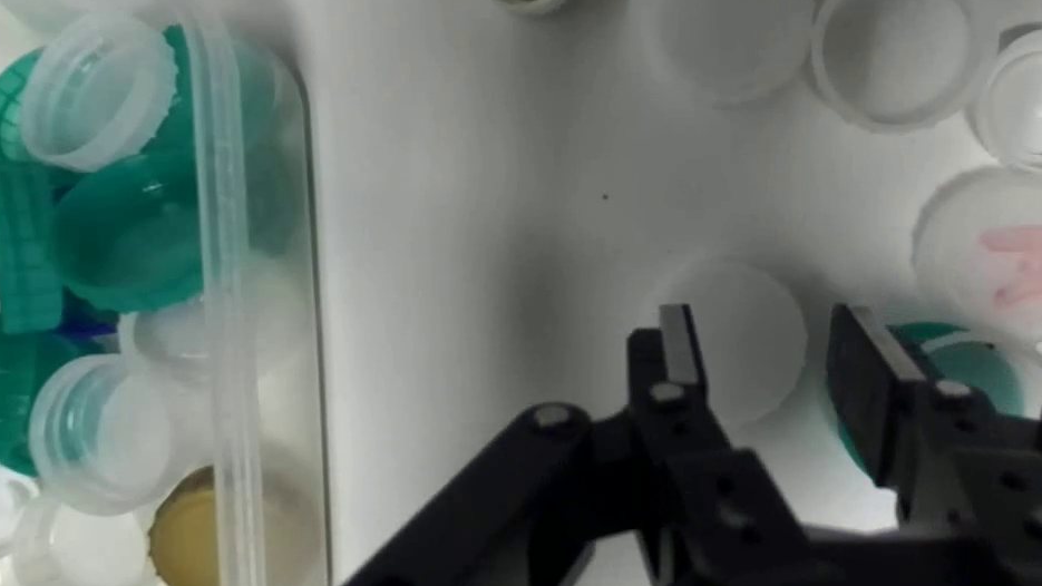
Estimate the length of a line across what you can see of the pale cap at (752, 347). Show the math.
True span ~ 3.7 cm
Endpoints: (719, 261), (777, 409)
Span in pixels = sqrt((777 - 719)**2 + (409 - 261)**2) = 159 px
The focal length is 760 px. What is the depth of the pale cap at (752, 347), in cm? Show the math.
Distance from the camera = focal length * true span / span in pixels = 760 * 3.7 / 159 = 17.7 cm
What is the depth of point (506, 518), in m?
0.097
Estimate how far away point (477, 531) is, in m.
0.095
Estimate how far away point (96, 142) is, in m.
0.175
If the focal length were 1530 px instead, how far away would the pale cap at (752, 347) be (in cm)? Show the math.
Distance from the camera = focal length * true span / span in pixels = 1530 * 3.7 / 159 = 35.6 cm
